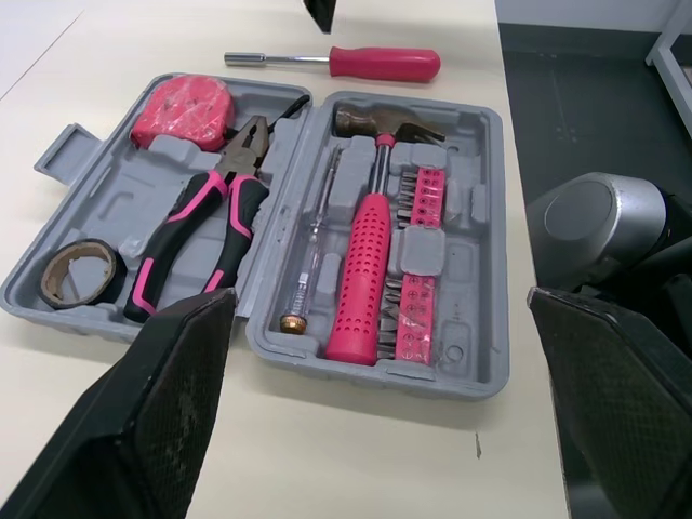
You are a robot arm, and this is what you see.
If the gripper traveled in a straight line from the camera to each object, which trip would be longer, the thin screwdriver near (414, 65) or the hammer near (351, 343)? the thin screwdriver
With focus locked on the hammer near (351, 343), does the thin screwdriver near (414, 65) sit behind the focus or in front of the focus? behind the focus
